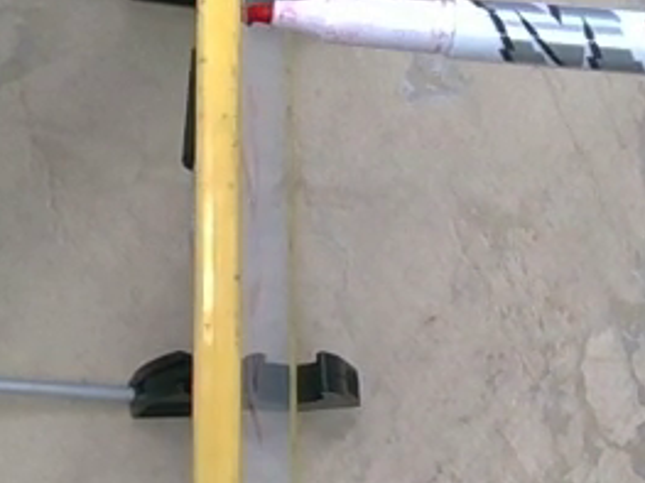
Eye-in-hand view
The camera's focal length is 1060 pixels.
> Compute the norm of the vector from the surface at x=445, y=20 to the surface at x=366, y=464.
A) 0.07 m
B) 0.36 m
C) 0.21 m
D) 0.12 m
C
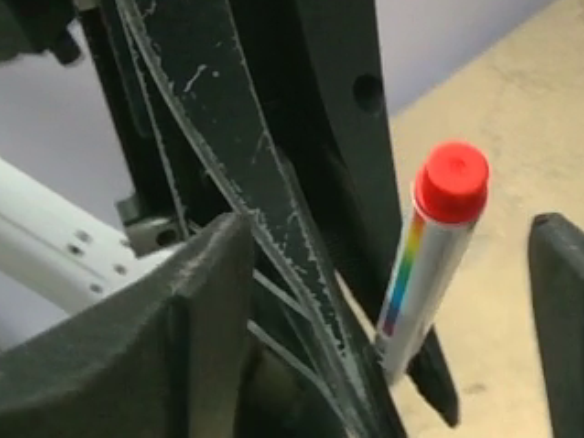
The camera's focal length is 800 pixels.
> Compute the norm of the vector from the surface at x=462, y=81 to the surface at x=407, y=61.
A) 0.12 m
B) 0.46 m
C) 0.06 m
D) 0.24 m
C
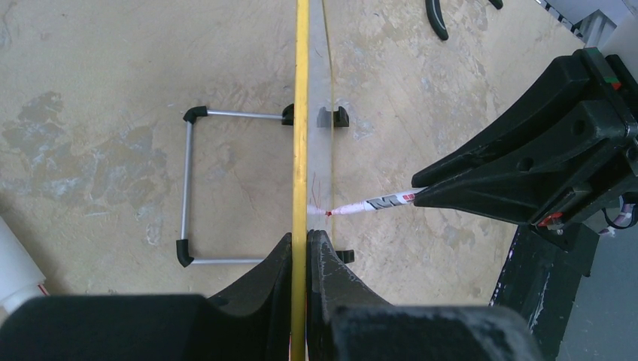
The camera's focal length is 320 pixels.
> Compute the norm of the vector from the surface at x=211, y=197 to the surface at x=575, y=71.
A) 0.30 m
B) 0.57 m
A
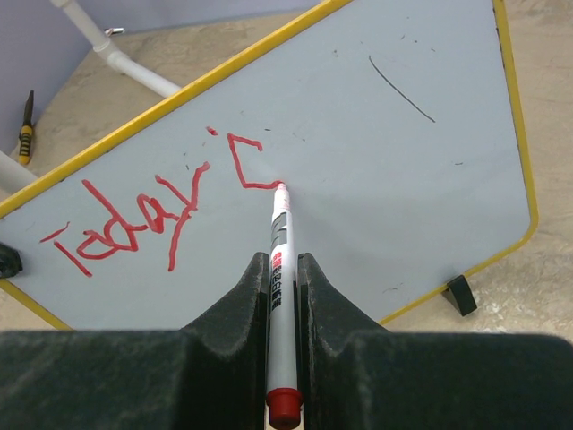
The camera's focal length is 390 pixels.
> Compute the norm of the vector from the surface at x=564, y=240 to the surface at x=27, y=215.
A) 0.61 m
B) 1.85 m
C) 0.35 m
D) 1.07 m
C
